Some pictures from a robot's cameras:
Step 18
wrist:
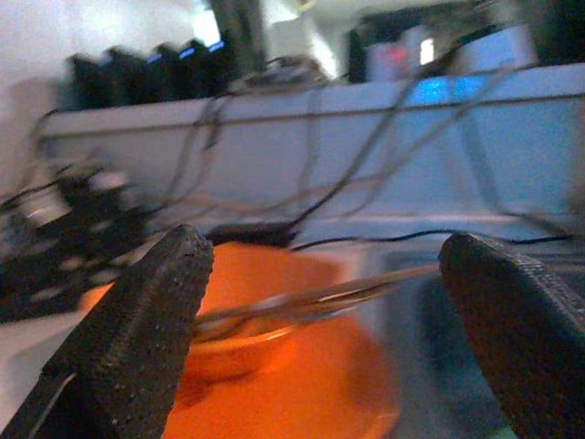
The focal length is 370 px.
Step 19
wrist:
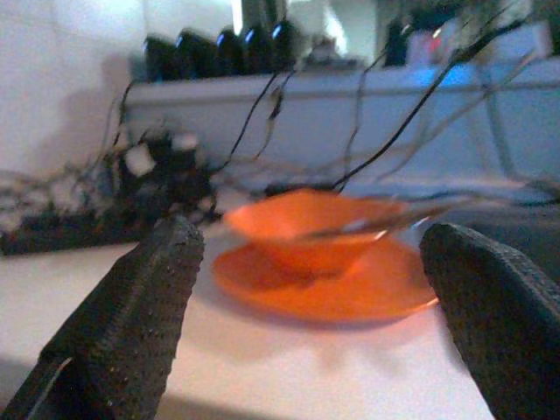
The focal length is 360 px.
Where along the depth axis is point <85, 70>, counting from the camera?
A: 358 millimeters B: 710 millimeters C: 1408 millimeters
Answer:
B
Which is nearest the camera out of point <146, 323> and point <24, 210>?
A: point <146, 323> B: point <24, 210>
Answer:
A
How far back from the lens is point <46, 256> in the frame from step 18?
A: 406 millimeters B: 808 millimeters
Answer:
A
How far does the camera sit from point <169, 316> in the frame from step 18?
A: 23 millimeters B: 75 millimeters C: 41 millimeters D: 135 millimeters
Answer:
B
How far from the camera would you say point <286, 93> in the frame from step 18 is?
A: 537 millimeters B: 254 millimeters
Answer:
A
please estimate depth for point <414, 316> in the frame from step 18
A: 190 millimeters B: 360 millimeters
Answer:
B
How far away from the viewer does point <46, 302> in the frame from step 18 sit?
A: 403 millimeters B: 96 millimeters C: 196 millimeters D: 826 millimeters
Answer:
A
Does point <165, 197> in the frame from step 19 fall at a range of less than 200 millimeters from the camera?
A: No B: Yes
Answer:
A
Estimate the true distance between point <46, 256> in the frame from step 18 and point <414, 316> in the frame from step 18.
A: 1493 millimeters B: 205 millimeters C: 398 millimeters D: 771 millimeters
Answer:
C
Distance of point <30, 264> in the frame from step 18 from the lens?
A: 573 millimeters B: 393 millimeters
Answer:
B
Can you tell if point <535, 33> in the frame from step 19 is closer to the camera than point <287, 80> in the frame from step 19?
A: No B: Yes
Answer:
B
